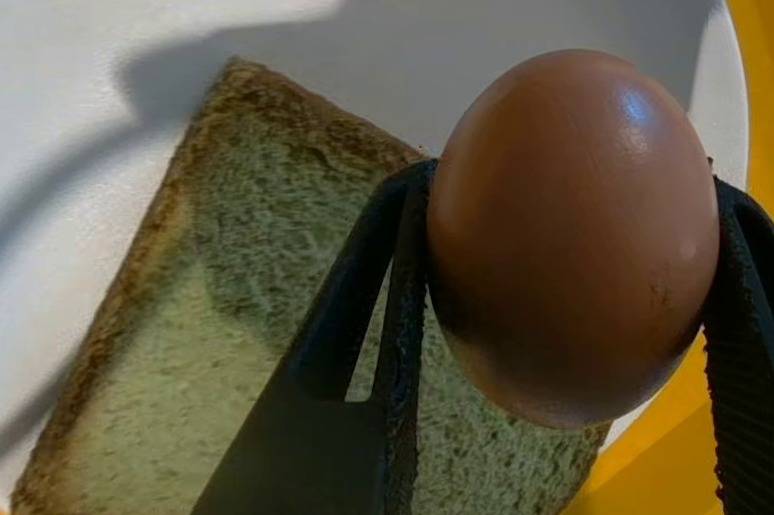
Counting objects from the left edge of the photo, would the bread at pixel column 283, row 163 be counted before the brown egg at pixel column 574, row 199?
yes
Drawing a vertical line through the bread at pixel column 283, row 163, how many of the brown egg at pixel column 574, row 199 and the bread at pixel column 283, row 163 lie strictly to its right in the picture: none or one?
one
Suppose the brown egg at pixel column 574, row 199 and the bread at pixel column 283, row 163 were shifted, keeping their distances from the camera, so it looked straight through both. Which would be in front, the bread at pixel column 283, row 163 or the brown egg at pixel column 574, row 199?
the brown egg
